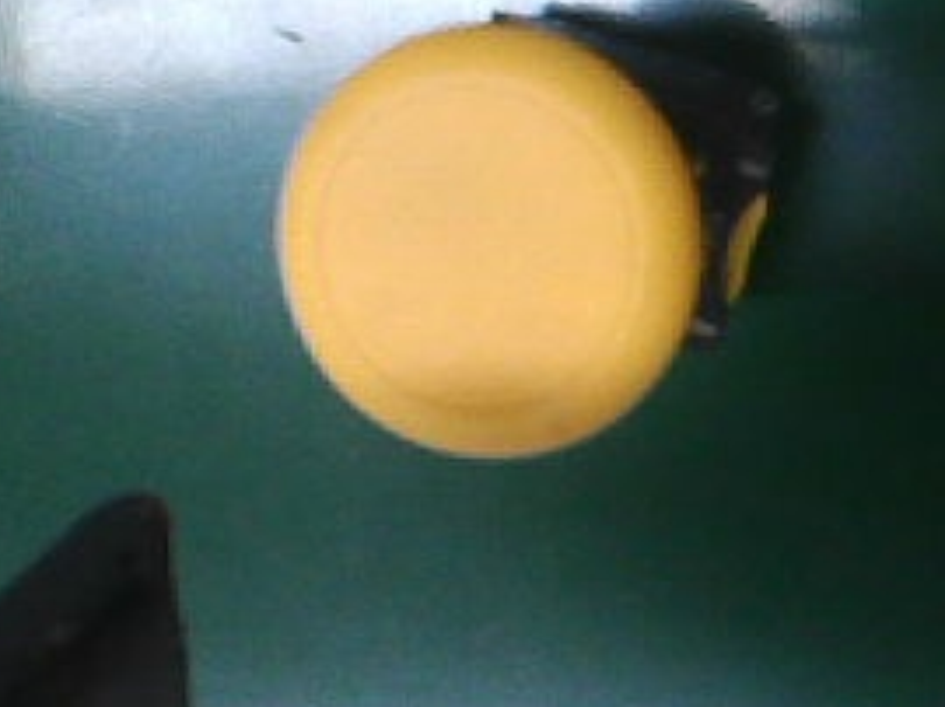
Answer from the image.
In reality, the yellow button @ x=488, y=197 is 4.0 centimeters wide.
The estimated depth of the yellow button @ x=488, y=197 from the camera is 15.6 centimeters.
